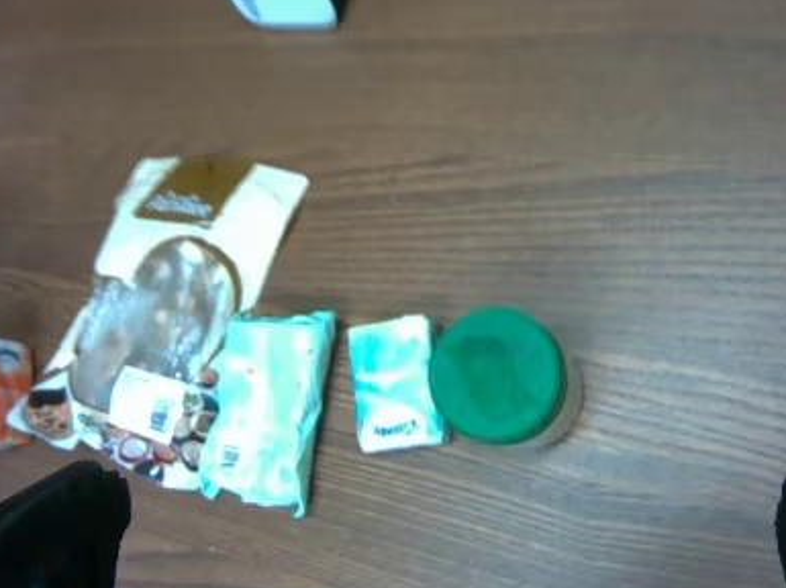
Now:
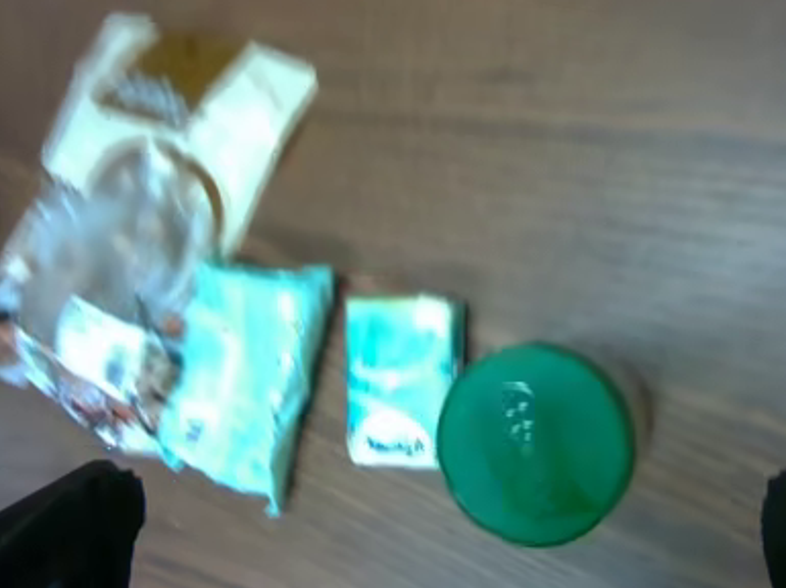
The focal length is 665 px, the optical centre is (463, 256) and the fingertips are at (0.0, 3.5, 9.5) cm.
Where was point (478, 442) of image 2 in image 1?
[456, 375]
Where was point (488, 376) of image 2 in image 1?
[458, 331]
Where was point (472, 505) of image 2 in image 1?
[457, 419]
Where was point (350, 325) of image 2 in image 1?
[351, 346]
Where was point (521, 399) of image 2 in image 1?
[482, 341]
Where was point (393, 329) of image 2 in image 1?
[385, 342]
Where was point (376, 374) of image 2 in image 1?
[376, 377]
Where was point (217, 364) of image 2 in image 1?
[246, 400]
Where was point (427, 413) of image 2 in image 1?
[418, 399]
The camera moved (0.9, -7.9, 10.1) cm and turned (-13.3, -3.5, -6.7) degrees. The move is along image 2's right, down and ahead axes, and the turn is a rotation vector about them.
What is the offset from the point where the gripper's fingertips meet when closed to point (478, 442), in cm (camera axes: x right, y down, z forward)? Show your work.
Same point in image 1: (456, 375)
Lens distortion: small
Without the rotation = (456, 375) rotated by (13.3, 3.5, 6.7) degrees = (492, 220)
Parallax in y = 220 - 442 = -222 px
Pixels from centre = 220 - 256 = -36 px
Depth = (focal length * move down - pixels from centre * move ahead) / parallax = (665 * (-7.9) - (-36) * 10.1) / (-222) = (-5253.5 - (-363.6)) / (-222) = -4889.9 / (-222) = 22.0 cm
Right of the camera = (x - centre x) * depth / focal length = (478 - 463) * 22.0 / 665 = 0.5 cm
Down from the camera = (y - centre y) * depth / focal length = (442 - 256) * 22.0 / 665 = 6.2 cm
From the fingertips = (right, down, depth) - fingertips = (0.5, 6.2, 22.0) - (0.0, 3.5, 9.5) = (0.5, 2.7, 12.5) cm
Between the fingers? no
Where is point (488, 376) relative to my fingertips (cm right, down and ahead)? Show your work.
Same point in image 1: (458, 331)
Lens distortion: small
Without the rotation = (458, 331) rotated by (13.3, 3.5, 6.7) degrees = (499, 178)
Parallax in y = 178 - 376 = -198 px
Pixels from centre = 178 - 256 = -78 px
Depth = (focal length * move down - pixels from centre * move ahead) / parallax = (665 * (-7.9) - (-78) * 10.1) / (-198) = (-5253.5 - (-787.8)) / (-198) = -4465.7 / (-198) = 22.6 cm
Right of the camera = (x - centre x) * depth / focal length = (488 - 463) * 22.6 / 665 = 0.8 cm
Down from the camera = (y - centre y) * depth / focal length = (376 - 256) * 22.6 / 665 = 4.1 cm
From the fingertips = (right, down, depth) - fingertips = (0.8, 4.1, 22.6) - (0.0, 3.5, 9.5) = (0.8, 0.6, 13.1) cm
Between the fingers? no
